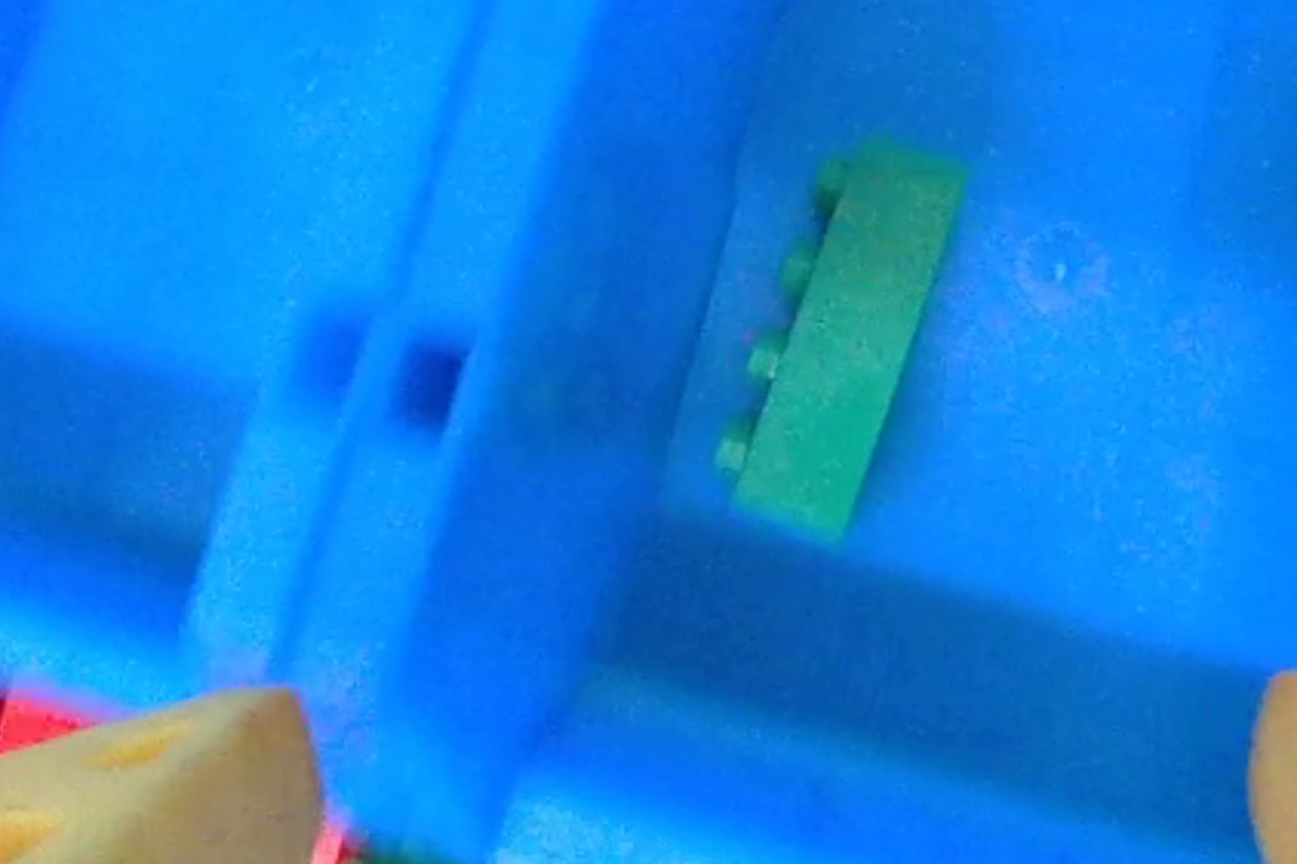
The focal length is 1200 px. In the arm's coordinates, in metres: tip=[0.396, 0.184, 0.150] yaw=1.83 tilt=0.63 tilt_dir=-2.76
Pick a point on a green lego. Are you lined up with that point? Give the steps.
Green lego: pixel (800, 459)
Spot straight below the gripper: (845, 607)
Gap right in the image ≈ -0.004 m
Gap up in the image ≈ 0.026 m
Image right, in the arm's axes = (cos(yaw), sin(yaw)) = (cos(1.83), sin(1.83)) = (-0.256, 0.967)
Image up, in the arm's axes = (-sin(yaw), cos(yaw)) = (-0.967, -0.256)
Move = gap right × image right + gap up × image up = -0.004 × (-0.256, 0.967) + 0.026 × (-0.967, -0.256) = (-0.024, -0.011) m
Goal = tip + move = (0.396, 0.184) + (-0.024, -0.011) = (0.372, 0.173) m
Length of the move = √((-0.024)² + (-0.011)²) = 0.026 m
Lined up (within 0.02 m)? 0.026 ≥ 0.02, so no
